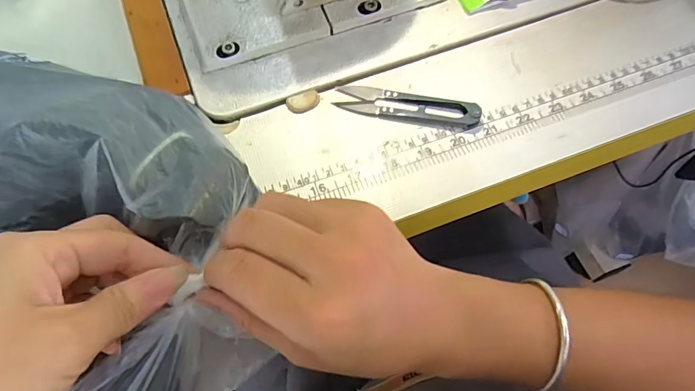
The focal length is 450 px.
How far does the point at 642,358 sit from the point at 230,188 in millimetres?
227

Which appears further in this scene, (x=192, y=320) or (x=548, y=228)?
(x=548, y=228)

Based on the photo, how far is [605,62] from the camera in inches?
12.87

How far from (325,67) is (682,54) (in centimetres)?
26.5

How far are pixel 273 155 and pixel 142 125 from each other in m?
0.089

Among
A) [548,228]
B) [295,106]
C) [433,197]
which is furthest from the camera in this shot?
[548,228]

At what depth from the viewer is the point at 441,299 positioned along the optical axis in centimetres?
20.3

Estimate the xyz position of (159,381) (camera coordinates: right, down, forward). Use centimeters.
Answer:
(-8.9, 8.8, 21.3)

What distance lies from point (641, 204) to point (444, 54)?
63.2 cm

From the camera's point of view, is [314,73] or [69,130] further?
[314,73]

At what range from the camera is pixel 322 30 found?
336mm

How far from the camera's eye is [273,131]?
315 mm

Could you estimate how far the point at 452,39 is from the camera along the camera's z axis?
341mm

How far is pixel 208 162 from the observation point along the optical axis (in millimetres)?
241

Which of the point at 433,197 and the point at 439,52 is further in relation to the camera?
the point at 439,52

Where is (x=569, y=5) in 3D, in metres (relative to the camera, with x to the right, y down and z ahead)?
(0.176, -0.152, 0.351)

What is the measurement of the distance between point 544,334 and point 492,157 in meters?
0.123

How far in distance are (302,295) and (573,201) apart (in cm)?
78.1

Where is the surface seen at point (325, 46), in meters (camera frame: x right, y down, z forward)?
(-0.017, -0.113, 0.336)

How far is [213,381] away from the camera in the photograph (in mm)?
253

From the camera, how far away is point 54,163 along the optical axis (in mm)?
223

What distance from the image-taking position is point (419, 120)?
0.313 meters

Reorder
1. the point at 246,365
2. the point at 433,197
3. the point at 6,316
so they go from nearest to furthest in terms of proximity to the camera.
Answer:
the point at 6,316
the point at 246,365
the point at 433,197
